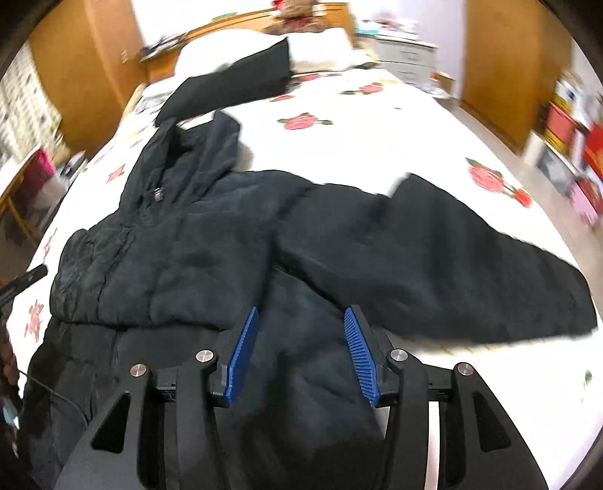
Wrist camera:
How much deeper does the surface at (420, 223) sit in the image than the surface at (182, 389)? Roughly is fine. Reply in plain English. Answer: It's 122 millimetres deeper.
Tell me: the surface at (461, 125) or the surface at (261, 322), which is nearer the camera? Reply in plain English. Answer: The surface at (261, 322) is closest.
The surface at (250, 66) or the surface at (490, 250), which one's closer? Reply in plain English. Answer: Pretty sure it's the surface at (490, 250).
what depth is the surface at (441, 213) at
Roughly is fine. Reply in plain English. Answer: Roughly 179 millimetres from the viewpoint.
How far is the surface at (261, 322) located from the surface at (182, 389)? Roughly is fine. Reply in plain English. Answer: roughly 122 millimetres
